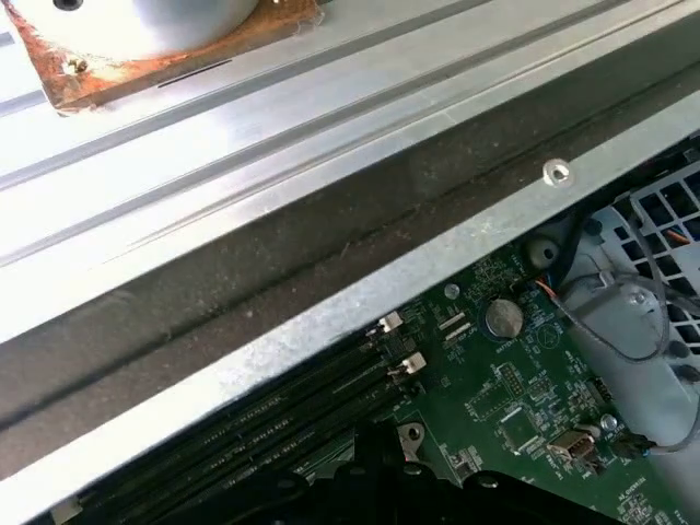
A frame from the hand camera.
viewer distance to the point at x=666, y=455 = 228 mm
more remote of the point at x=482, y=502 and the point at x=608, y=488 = the point at x=608, y=488
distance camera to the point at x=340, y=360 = 198 mm
